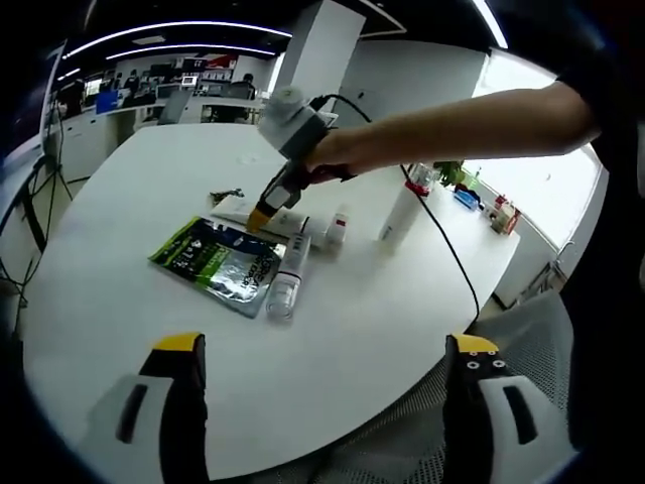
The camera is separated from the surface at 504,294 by 171 centimeters.
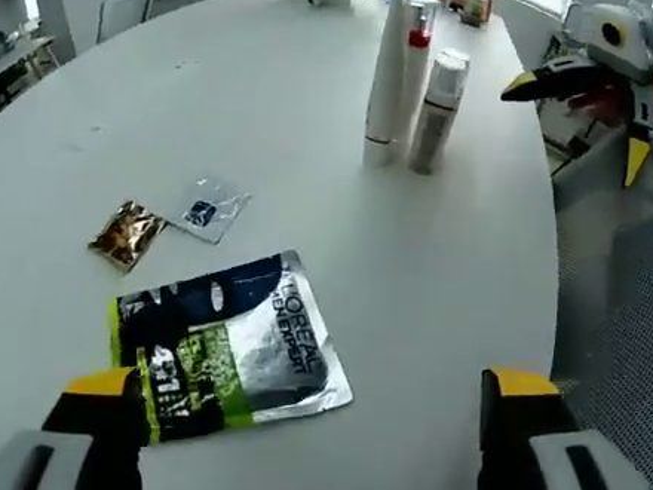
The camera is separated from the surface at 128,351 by 19 centimeters.
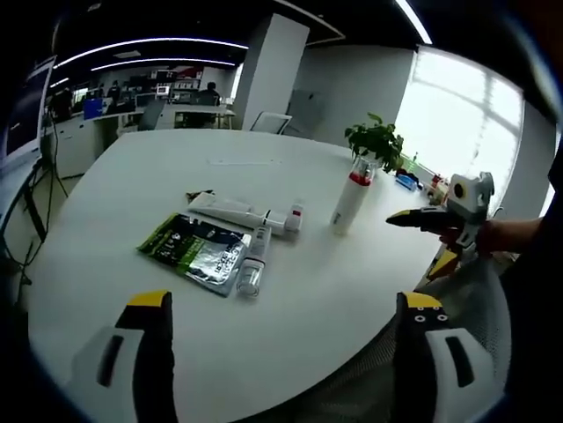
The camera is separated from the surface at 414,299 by 9 centimeters.
